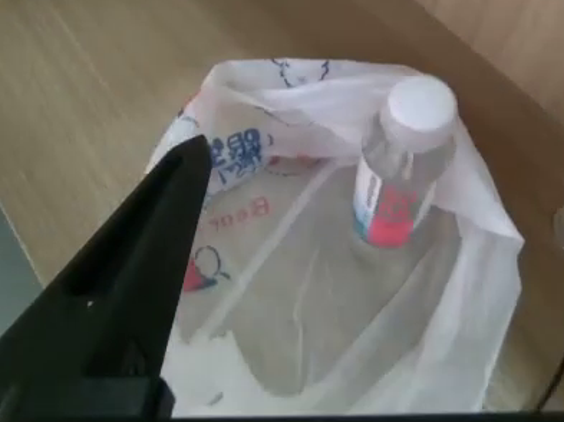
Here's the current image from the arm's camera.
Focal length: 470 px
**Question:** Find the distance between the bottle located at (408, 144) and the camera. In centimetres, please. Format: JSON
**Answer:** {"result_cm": 28.2}

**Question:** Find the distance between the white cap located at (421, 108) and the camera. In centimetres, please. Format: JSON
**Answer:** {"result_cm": 27.3}

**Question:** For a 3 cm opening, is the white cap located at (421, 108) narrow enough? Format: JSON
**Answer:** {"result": false}

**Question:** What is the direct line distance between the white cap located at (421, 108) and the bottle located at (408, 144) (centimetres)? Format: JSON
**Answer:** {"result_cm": 2.3}

